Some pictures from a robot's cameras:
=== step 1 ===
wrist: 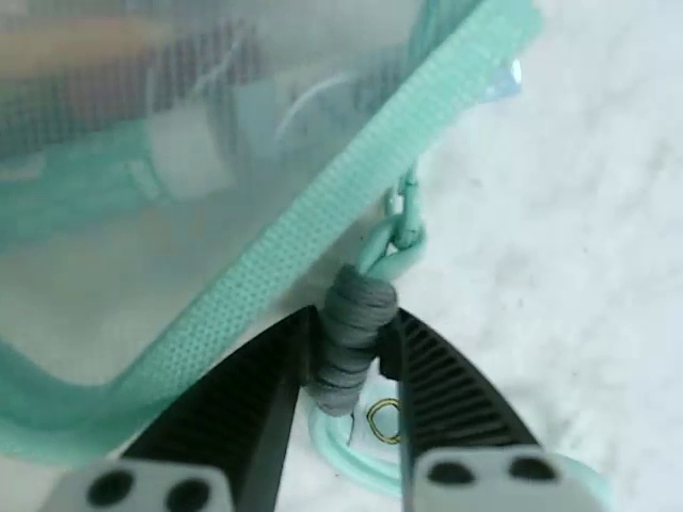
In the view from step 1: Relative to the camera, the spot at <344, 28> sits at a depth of 0.124 meters.
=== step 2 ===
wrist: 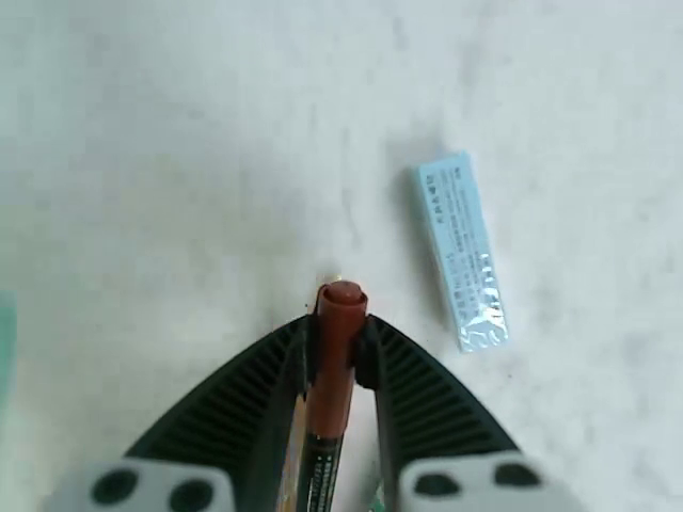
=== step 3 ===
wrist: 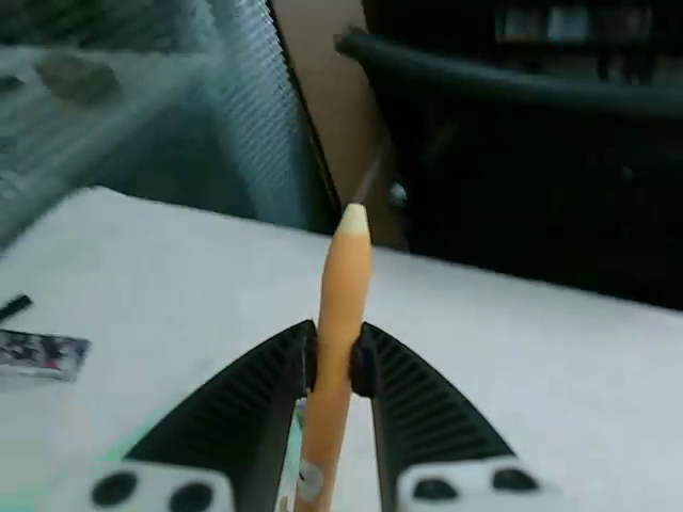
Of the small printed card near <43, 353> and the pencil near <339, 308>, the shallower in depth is the pencil.
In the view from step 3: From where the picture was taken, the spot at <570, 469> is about 0.358 meters away.
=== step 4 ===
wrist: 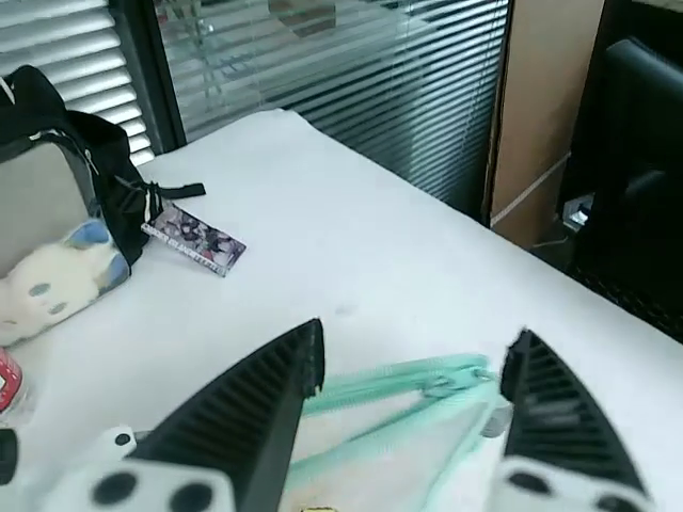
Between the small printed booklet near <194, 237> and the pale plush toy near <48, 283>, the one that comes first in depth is the pale plush toy.
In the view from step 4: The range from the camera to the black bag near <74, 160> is 0.394 meters.
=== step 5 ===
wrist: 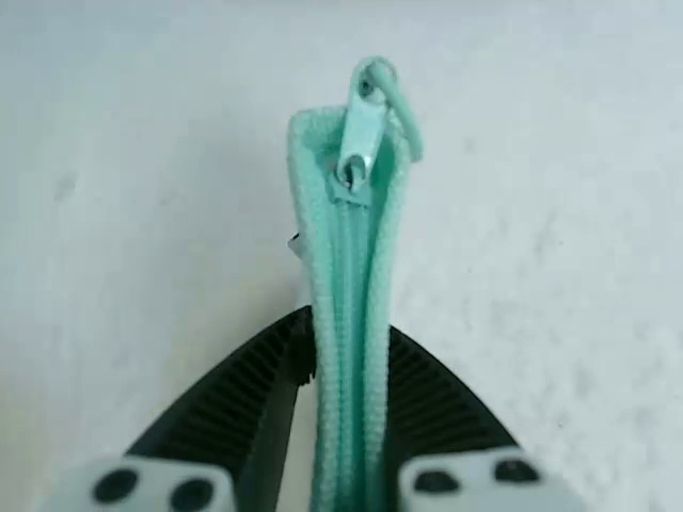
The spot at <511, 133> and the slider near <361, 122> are 0.194 meters apart.
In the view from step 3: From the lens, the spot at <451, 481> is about 0.078 meters away.
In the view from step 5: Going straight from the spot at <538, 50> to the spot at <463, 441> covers 0.280 meters.
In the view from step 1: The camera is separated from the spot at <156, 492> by 0.073 meters.
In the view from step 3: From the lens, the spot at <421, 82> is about 0.523 meters away.
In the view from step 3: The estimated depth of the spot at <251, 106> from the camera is 1.050 meters.
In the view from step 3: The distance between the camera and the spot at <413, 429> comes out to 0.094 meters.
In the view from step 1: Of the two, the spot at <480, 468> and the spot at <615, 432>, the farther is the spot at <615, 432>.
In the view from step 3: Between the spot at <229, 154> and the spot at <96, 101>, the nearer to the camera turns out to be the spot at <96, 101>.
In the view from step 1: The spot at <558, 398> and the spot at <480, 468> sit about 0.095 meters from each other.
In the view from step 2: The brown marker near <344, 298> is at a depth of 0.125 meters.
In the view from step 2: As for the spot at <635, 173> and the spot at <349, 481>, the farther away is the spot at <349, 481>.
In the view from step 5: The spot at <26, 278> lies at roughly 0.330 meters from the camera.
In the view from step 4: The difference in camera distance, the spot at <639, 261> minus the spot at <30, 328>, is 0.184 meters.
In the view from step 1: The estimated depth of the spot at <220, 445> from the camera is 0.086 meters.
